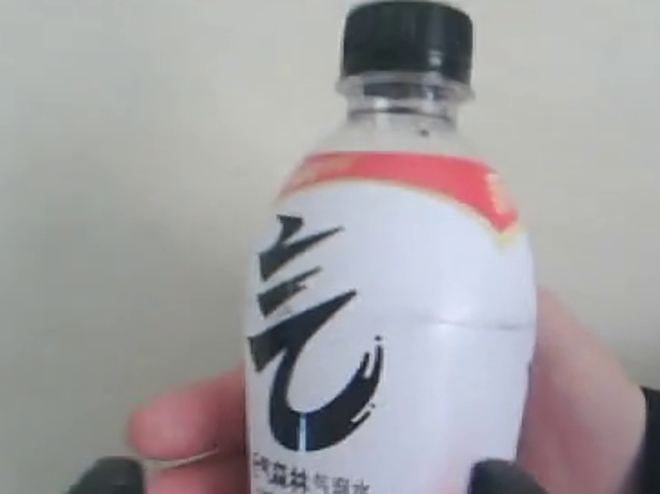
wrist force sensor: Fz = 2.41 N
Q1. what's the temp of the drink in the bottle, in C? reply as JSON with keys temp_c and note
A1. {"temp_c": null, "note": "can't tell temperature from a photo"}

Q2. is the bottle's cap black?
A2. Yes, it's black

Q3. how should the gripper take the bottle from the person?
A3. Gently, clear of their fingers

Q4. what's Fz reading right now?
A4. 2.41 N

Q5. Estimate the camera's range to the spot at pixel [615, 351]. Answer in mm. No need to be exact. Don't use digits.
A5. three hundred seventeen millimetres

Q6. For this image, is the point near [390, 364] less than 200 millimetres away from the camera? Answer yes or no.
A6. yes

